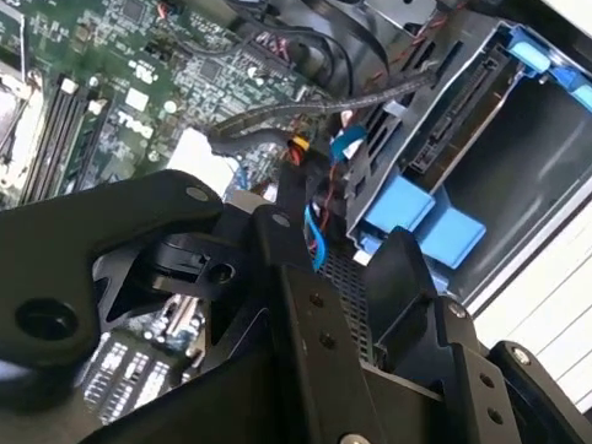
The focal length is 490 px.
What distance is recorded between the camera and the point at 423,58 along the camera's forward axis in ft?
0.81

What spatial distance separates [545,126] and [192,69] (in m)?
0.23

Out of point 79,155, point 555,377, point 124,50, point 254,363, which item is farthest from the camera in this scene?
point 555,377

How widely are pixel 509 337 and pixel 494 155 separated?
0.22 meters

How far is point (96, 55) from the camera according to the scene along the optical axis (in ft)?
1.11

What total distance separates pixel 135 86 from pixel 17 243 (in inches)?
11.57

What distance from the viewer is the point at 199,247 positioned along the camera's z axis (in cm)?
10.6

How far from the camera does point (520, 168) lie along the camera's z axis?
25.1 cm

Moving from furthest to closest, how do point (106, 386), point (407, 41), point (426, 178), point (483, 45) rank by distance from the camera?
1. point (106, 386)
2. point (407, 41)
3. point (426, 178)
4. point (483, 45)

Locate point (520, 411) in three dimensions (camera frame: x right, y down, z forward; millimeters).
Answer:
(50, 43, 104)

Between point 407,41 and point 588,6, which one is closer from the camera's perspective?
point 588,6

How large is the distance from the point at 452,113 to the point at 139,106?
232 mm

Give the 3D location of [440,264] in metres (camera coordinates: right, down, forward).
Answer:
(0.070, 0.021, 0.233)

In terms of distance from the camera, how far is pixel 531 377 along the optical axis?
4.19 inches

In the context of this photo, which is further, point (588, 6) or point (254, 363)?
point (588, 6)

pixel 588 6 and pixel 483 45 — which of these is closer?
pixel 588 6

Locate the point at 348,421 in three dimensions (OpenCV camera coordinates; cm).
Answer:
(0.8, 2.9, 7.0)

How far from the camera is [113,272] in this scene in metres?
0.09

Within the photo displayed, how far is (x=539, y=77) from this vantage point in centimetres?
21.7

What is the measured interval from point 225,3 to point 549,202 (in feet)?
0.77

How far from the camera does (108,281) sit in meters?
0.09

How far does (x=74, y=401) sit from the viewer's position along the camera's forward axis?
0.07 m

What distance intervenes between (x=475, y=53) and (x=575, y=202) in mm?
75
